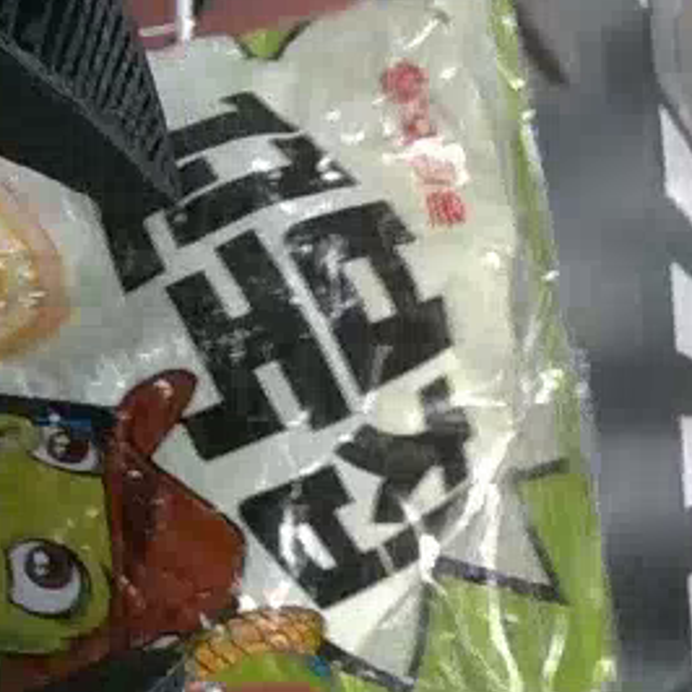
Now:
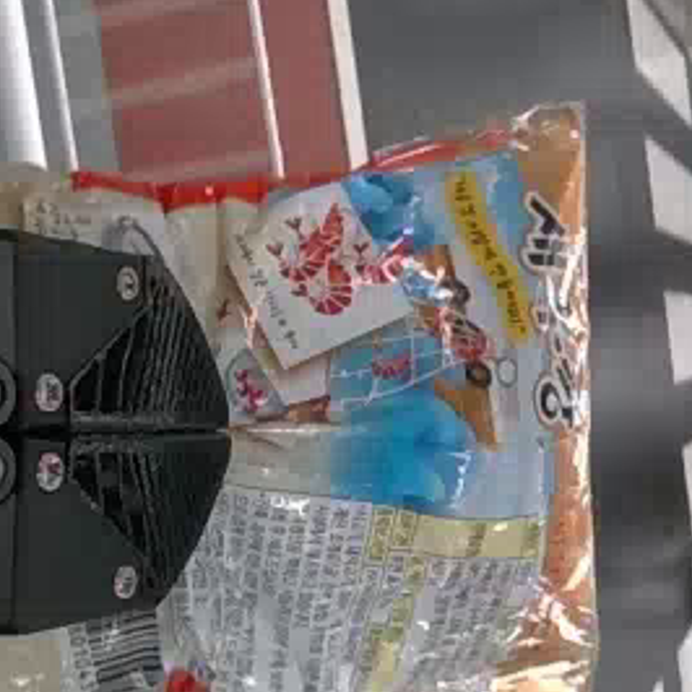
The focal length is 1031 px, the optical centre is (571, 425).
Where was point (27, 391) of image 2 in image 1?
moved
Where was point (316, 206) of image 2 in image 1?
moved
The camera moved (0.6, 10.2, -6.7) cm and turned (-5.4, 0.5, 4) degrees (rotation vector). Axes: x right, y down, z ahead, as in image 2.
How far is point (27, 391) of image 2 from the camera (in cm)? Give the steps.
Same point in image 1: it moved, so can't triangulate
Estimated depth ≈ 13.0 cm
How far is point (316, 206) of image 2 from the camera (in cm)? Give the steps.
Same point in image 1: it moved, so can't triangulate
Estimated depth ≈ 22.2 cm
